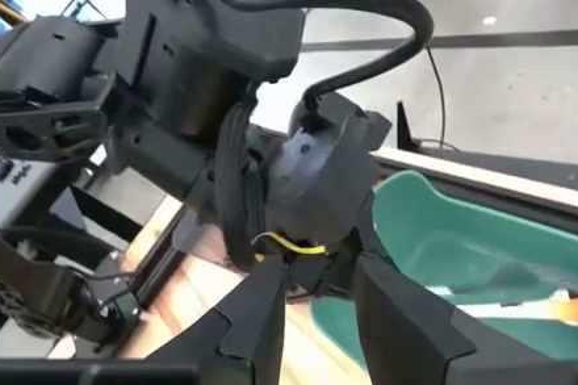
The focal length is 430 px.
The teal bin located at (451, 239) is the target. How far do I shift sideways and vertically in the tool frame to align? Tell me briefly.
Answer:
Move the gripper 13.4 cm right and 10.7 cm down.
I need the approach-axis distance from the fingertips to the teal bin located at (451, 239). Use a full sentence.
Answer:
The forward offset of the teal bin located at (451, 239) from the gripper's fingertips along the tool axis is 23.3 cm.
